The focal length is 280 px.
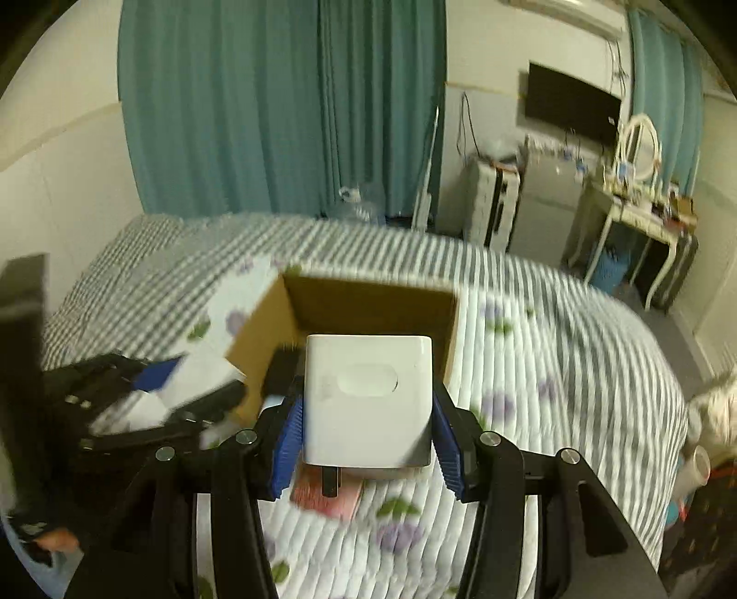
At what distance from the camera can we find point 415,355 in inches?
4.07

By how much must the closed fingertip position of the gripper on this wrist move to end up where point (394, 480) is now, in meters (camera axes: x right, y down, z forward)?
(0.029, 0.154, 0.145)

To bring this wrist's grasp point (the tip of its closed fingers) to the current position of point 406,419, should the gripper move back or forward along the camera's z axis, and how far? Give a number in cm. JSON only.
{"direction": "back", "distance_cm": 3.3}

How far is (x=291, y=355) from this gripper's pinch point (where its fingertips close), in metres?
0.242

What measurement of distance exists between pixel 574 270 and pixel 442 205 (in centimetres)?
116.3

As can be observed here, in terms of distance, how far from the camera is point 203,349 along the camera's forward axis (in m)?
0.162

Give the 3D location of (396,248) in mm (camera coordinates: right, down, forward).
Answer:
(56, -119, 544)

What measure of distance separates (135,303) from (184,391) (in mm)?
354

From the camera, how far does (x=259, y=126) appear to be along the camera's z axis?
124.9 centimetres

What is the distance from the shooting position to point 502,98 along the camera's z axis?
137.0cm

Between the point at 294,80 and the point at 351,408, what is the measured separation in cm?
204.8

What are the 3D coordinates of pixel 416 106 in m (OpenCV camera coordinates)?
(0.351, -1.473, 1.662)

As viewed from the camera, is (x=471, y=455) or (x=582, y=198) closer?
(x=471, y=455)

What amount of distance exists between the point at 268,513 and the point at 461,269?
1.580ft

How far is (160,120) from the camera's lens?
69.1cm

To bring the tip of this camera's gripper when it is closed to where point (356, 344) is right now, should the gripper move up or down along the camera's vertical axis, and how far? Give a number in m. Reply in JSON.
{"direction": "up", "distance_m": 0.023}

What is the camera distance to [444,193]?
1.969 meters

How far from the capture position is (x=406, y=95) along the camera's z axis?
5.331ft

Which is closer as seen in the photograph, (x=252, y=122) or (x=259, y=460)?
(x=259, y=460)

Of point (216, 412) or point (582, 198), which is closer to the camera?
point (216, 412)

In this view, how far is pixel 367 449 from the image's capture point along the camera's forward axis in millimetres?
93

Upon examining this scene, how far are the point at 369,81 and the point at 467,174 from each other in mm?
1024

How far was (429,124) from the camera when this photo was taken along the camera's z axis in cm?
172.7

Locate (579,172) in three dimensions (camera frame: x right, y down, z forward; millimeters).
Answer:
(1286, -831, 1216)

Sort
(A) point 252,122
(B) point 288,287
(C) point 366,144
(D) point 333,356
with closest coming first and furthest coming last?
1. (D) point 333,356
2. (B) point 288,287
3. (A) point 252,122
4. (C) point 366,144

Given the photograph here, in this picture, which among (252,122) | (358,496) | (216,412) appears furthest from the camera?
(252,122)

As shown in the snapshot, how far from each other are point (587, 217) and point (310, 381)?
2.243m
